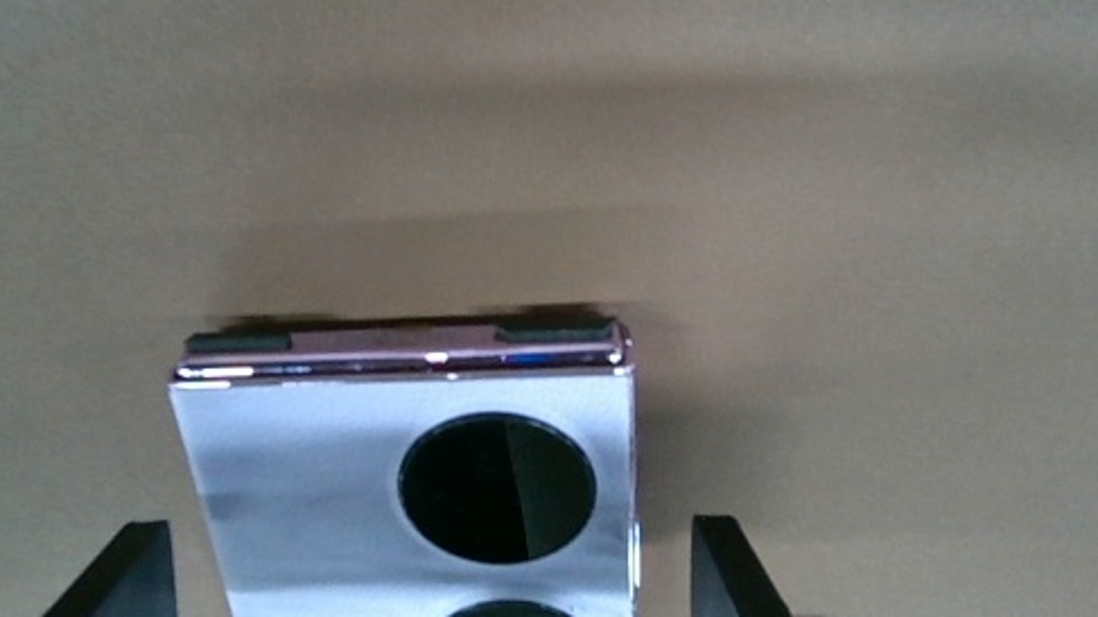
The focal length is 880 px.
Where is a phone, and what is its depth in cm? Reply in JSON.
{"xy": [419, 482], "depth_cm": 14.3}
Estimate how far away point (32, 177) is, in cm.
13.6
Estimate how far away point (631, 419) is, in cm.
13.6
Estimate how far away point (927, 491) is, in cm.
15.6
